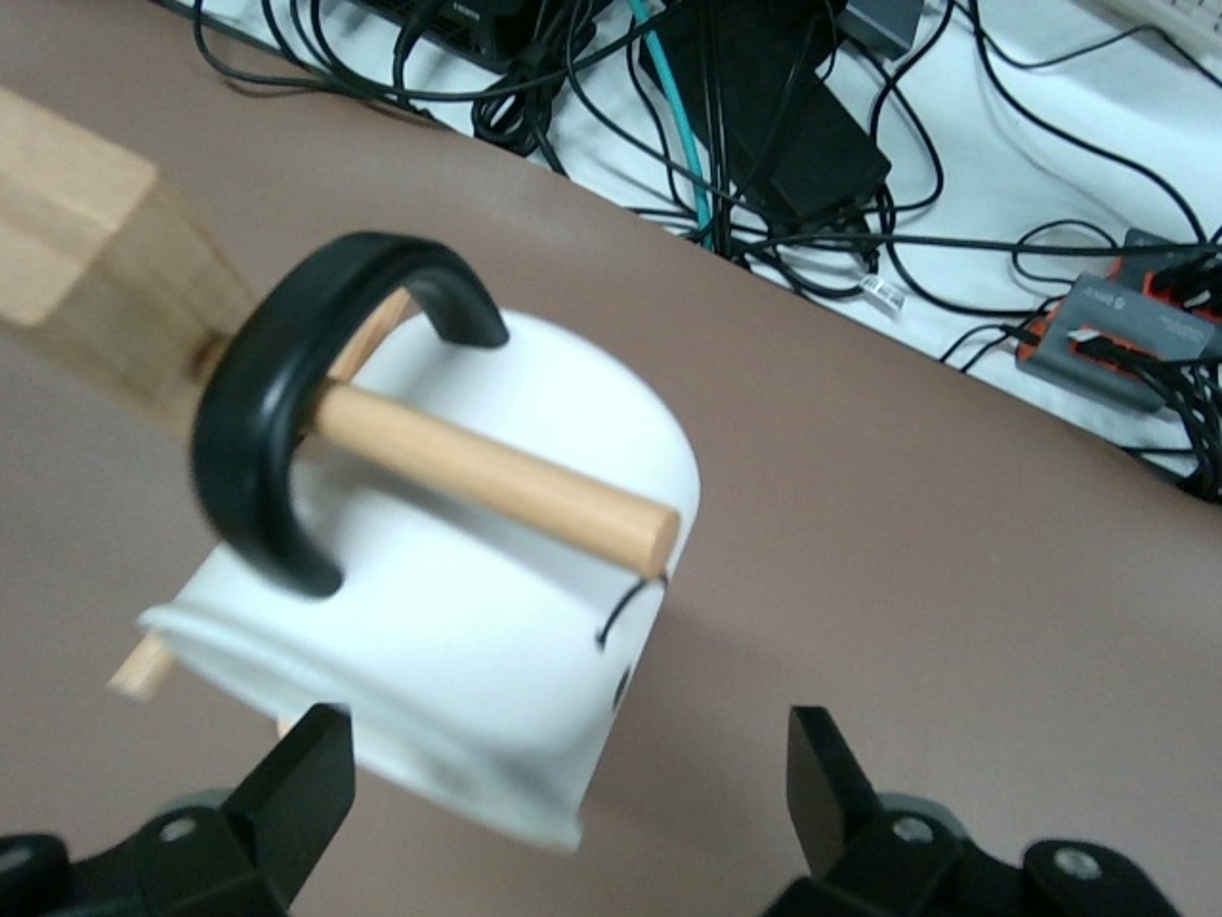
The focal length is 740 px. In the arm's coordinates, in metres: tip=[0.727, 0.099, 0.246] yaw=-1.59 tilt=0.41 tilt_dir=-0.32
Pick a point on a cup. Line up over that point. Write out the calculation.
Cup: at (495, 631)
Going straight down, the gripper lands at: (570, 746)
Gap right in the image ~ -0.015 m
Gap up in the image ~ 0.022 m
Image right, in the arm's axes = (cos(yaw), sin(yaw)) = (cos(-1.59), sin(-1.59)) = (-0.019, -1.000)
Image up, in the arm's axes = (-sin(yaw), cos(yaw)) = (1.000, -0.019)
Move = gap right * image right + gap up * image up = -0.015 * (-0.019, -1.000) + 0.022 * (1.000, -0.019) = (0.022, 0.015) m
Goal = tip + move = (0.727, 0.099) + (0.022, 0.015) = (0.749, 0.114) m
Length of the move = sqrt(0.022**2 + 0.015**2) = 0.027 m
Already lined up (within 0.02 m)? 0.027 >= 0.02, so no
